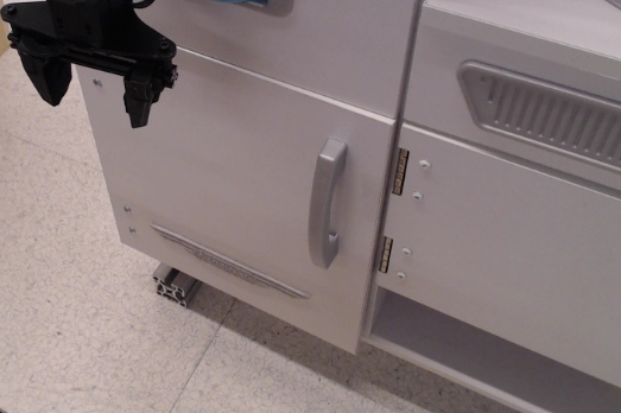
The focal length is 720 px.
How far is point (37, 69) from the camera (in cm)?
41.9
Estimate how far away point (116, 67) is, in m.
0.411
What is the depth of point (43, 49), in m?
0.415
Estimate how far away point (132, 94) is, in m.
0.411
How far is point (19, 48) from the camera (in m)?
0.410
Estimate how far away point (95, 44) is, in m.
0.389
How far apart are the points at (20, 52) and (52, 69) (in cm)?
2.7
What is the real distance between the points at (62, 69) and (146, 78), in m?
0.075
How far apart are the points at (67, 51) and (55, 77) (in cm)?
3.2
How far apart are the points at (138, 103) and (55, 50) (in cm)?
5.7
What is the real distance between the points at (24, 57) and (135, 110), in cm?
7.0
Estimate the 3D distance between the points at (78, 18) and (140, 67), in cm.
4.6
